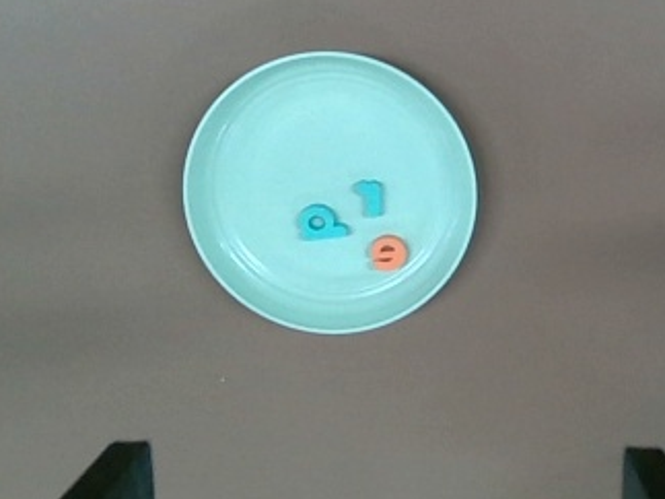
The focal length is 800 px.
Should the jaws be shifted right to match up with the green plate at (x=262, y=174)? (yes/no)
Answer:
No
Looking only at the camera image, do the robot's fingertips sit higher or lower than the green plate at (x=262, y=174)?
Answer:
Lower
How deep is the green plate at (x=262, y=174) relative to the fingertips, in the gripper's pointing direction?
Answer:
Approx. 39.9cm
